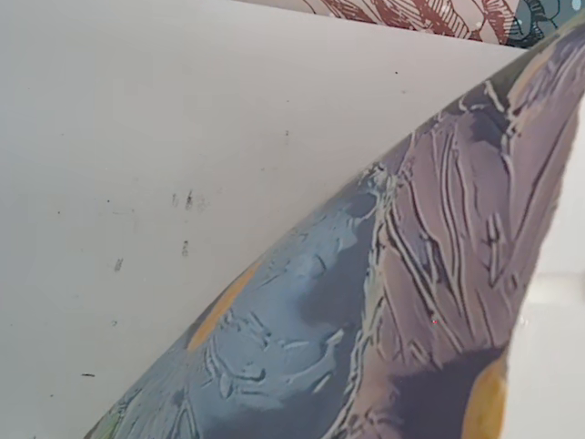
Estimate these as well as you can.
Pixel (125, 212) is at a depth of forty-five centimetres.
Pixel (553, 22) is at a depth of fifty-seven centimetres.
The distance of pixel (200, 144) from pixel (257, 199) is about six centimetres.
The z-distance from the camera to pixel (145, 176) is forty-seven centimetres.
